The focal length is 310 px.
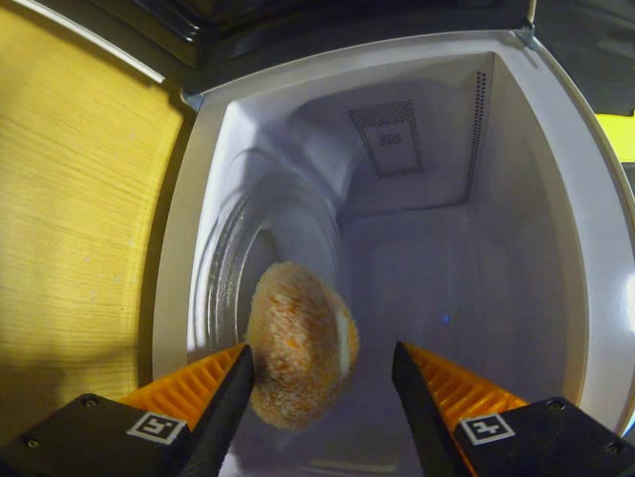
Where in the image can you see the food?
(299, 344)

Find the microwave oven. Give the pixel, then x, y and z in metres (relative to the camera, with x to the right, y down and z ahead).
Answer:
(570, 274), at (0.098, 0.018, 0.087)

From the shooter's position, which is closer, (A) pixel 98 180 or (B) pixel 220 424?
(B) pixel 220 424

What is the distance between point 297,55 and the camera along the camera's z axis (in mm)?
150

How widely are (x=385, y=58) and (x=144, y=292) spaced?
20.7 cm

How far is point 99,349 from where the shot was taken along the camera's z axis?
0.397ft

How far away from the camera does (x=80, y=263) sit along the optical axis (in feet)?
0.393

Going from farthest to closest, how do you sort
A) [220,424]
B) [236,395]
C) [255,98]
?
[255,98], [236,395], [220,424]

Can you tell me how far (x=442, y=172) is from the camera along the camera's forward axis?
269 mm

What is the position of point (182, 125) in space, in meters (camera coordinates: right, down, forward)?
(-0.099, -0.092, 0.191)

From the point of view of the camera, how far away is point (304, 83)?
15.9cm

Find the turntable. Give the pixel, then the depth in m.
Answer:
[234,256], 0.168 m

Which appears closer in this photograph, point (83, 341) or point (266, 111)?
point (83, 341)

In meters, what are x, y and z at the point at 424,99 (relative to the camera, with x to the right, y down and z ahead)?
(0.070, -0.102, 0.170)

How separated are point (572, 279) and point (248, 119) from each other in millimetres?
205

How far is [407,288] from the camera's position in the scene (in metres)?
0.359

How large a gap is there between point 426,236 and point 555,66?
283 mm

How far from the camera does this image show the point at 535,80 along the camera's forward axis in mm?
98

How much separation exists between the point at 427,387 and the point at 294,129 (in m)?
0.195

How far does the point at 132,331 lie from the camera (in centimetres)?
14.4
